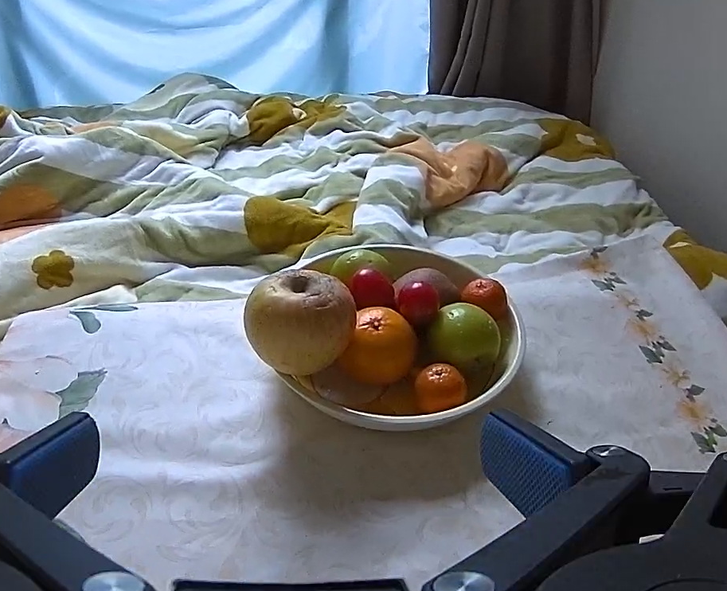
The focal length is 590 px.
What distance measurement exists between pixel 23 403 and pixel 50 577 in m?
0.40

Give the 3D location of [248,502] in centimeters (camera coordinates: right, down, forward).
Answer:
(-6.8, 12.7, 34.3)

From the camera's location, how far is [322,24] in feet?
4.88

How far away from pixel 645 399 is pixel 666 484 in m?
0.37

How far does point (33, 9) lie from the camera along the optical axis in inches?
50.37

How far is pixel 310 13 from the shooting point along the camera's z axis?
4.797ft

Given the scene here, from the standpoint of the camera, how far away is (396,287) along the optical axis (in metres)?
0.45

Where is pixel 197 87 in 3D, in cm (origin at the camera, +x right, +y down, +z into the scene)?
(-38.2, -49.0, 129.5)

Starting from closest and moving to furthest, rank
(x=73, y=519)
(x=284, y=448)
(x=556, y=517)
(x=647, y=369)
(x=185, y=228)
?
(x=556, y=517)
(x=73, y=519)
(x=284, y=448)
(x=647, y=369)
(x=185, y=228)

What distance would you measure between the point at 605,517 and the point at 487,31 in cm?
151.7

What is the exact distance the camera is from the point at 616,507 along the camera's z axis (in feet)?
0.28

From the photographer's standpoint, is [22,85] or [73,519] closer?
[73,519]

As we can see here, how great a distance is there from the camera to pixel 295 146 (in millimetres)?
1147

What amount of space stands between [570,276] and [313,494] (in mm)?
334

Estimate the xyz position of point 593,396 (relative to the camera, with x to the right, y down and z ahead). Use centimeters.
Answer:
(17.6, 7.6, 42.4)

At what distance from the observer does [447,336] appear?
0.40 meters

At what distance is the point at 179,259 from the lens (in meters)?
0.83

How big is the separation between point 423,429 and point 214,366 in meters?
0.16

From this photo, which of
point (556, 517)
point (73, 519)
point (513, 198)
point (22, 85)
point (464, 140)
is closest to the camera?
point (556, 517)

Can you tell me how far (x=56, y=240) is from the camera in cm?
78.9

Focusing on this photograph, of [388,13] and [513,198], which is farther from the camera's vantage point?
[388,13]

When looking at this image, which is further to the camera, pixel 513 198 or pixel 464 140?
pixel 464 140

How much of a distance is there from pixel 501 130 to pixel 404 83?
50.9 centimetres
